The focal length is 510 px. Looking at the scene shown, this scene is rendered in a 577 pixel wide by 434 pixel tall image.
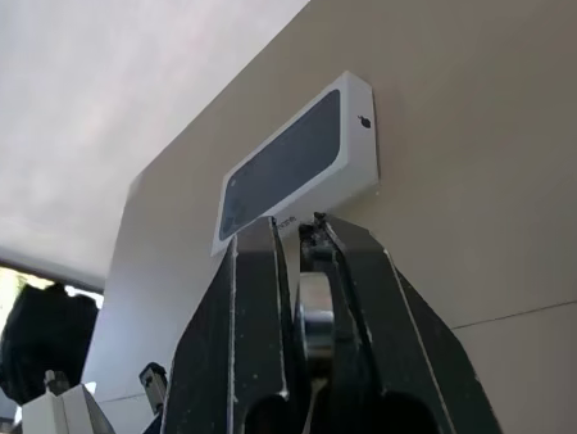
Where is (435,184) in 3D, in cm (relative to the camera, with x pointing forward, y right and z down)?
(30.5, 8.6, -2.0)

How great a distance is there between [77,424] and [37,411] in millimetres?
21

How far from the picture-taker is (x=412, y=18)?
1.243ft

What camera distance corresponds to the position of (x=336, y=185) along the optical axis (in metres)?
0.348

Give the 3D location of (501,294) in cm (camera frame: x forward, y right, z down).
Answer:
(25.1, 10.1, 3.7)

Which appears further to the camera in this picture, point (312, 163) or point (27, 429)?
point (312, 163)

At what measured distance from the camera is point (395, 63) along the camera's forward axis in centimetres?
37.7

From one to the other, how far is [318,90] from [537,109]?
0.728 ft

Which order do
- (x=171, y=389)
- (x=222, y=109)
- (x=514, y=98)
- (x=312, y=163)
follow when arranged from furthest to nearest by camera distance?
(x=222, y=109)
(x=312, y=163)
(x=514, y=98)
(x=171, y=389)

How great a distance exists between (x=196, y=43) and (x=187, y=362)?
0.846 m

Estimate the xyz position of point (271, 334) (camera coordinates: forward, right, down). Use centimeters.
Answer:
(6.3, -0.2, 1.4)

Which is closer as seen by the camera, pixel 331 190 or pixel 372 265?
pixel 372 265

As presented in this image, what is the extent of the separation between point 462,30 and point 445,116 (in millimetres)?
63

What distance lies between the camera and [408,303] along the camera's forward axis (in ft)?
0.235

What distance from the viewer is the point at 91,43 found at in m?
0.839

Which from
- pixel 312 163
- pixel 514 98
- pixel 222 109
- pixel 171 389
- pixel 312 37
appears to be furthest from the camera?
pixel 222 109

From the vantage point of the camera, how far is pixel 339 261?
8.0cm

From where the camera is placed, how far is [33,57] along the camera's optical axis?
2.839 ft

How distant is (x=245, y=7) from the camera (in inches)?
30.43

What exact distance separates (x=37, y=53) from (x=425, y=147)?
2.610 feet

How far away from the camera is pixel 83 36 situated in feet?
2.721

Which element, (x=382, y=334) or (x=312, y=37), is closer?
(x=382, y=334)

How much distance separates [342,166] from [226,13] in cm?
55.4
